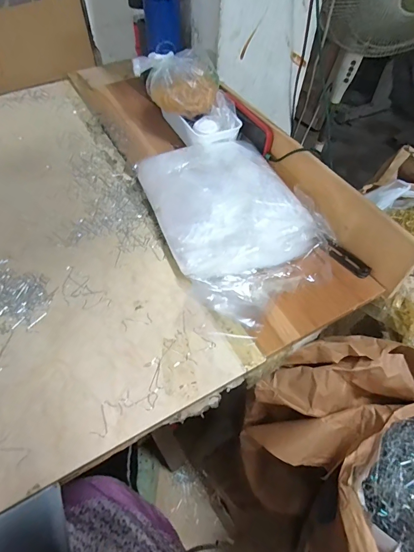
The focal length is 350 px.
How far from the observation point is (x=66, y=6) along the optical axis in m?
0.72

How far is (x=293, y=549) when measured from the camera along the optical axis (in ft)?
2.42

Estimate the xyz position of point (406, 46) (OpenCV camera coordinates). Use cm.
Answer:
(52.4, -60.4, 93.2)

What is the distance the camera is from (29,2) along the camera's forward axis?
682 mm

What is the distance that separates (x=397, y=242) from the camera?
434mm

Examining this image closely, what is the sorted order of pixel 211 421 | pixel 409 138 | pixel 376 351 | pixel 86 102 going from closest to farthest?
pixel 376 351 → pixel 86 102 → pixel 211 421 → pixel 409 138

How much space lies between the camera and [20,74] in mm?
770

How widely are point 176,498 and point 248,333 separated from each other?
0.71 m

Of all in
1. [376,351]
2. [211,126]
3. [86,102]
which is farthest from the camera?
[86,102]

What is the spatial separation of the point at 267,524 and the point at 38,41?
114.6 centimetres

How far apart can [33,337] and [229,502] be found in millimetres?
668

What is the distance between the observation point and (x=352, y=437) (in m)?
0.45

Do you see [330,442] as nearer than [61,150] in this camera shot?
Yes

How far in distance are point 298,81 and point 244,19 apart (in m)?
0.20

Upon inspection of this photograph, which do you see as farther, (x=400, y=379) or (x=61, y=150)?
(x=61, y=150)

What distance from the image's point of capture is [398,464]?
17.03 inches

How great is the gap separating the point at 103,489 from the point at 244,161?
55.5cm

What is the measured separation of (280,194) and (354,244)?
0.12m

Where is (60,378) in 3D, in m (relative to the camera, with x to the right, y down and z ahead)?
(-0.163, 0.114, 0.395)

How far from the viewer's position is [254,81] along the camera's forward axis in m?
0.69

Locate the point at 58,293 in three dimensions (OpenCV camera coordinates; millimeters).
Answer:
(-192, 23, 459)

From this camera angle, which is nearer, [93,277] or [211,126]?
[93,277]

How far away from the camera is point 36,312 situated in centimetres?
44.3
